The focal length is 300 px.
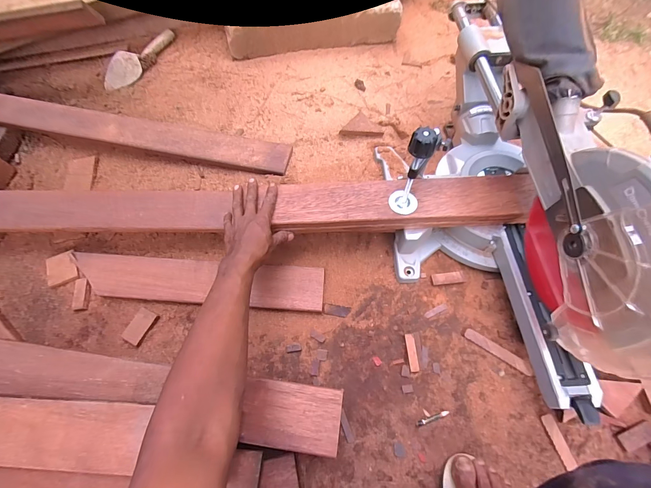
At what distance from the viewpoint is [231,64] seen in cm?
88.2

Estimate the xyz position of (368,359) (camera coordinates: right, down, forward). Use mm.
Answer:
(79, 214, 558)

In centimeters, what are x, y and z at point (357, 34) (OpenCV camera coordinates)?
(9.3, -61.7, 88.9)

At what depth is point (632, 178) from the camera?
34.0cm

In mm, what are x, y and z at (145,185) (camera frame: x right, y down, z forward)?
(-427, -139, 713)

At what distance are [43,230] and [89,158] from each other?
0.230 m

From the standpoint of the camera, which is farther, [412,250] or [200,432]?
[412,250]

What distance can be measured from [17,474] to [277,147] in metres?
0.711

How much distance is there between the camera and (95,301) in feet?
1.946

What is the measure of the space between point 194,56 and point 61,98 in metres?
0.375

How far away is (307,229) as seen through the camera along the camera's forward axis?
0.559 m

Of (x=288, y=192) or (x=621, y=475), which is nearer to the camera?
(x=621, y=475)

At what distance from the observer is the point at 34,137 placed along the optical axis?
2.458 ft

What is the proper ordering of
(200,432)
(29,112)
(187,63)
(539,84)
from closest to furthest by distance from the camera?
1. (200,432)
2. (539,84)
3. (29,112)
4. (187,63)

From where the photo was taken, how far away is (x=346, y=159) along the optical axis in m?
0.740

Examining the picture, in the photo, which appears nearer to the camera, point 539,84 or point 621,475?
point 621,475

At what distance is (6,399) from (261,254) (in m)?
0.438

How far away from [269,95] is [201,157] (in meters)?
0.276

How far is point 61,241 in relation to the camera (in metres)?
0.636

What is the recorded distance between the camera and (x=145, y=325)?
0.574 m

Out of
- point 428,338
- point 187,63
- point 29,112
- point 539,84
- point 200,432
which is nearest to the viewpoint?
point 200,432

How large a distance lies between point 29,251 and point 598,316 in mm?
993

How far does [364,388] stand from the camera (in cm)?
53.8
